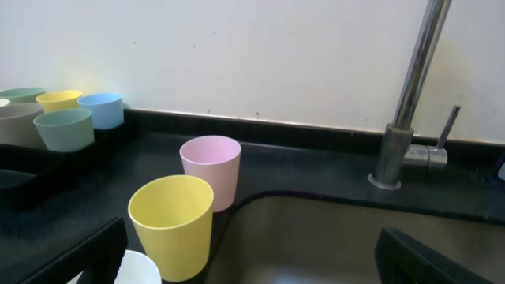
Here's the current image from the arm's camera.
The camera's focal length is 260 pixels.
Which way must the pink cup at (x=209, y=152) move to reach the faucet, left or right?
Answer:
right
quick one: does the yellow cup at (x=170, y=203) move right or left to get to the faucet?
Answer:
right
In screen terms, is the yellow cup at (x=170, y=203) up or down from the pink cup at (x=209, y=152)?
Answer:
down
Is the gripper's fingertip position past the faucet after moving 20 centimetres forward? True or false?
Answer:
false
